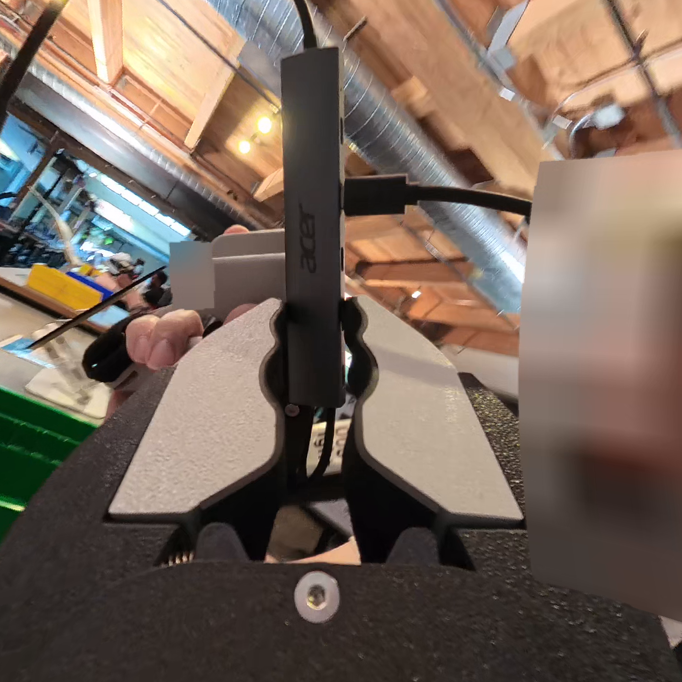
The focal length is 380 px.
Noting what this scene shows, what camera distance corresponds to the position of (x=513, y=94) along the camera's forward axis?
2316mm

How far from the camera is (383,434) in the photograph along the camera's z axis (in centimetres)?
7.8

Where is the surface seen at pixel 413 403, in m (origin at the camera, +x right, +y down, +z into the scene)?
(0.016, 0.013, 0.086)

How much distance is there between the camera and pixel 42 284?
161.2cm

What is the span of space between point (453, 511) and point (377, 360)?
0.134 ft

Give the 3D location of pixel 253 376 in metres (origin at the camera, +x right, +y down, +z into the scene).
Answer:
(-0.021, 0.008, 0.091)

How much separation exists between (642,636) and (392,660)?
1.33 inches

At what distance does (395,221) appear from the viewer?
4.657m

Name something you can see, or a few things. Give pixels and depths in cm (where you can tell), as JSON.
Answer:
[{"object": "grey hub", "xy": [312, 226], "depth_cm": 12.4}, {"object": "black cable plug", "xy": [374, 196]}]

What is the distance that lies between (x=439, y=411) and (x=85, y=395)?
98.7 cm

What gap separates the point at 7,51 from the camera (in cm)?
431.4

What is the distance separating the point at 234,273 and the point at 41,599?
11.7cm

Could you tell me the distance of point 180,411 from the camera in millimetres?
80

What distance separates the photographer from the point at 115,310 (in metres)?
2.264

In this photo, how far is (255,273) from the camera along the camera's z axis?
5.92 inches
